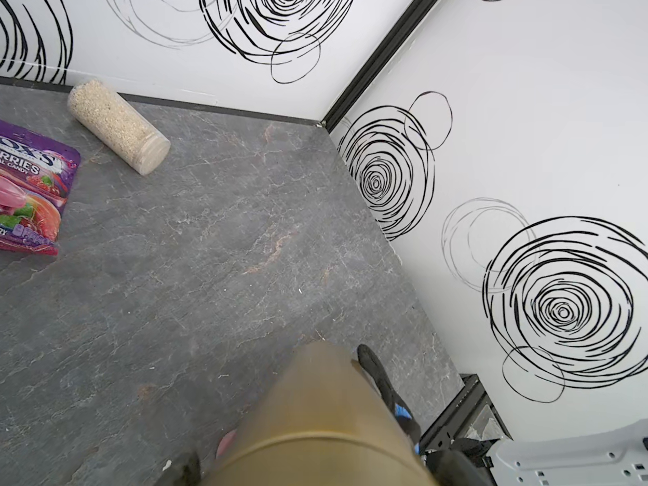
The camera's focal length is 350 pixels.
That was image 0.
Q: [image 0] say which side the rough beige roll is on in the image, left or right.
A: left
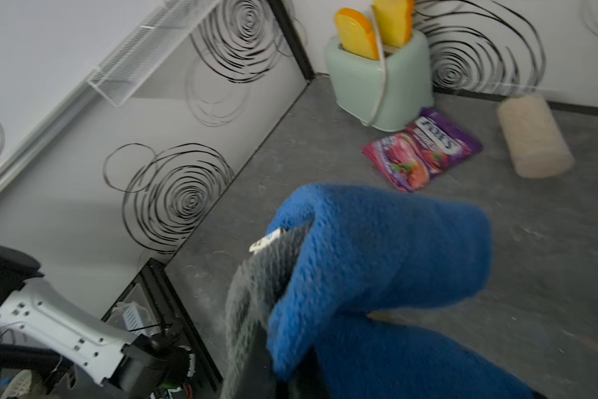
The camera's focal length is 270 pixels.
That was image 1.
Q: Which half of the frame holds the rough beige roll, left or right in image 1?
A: right
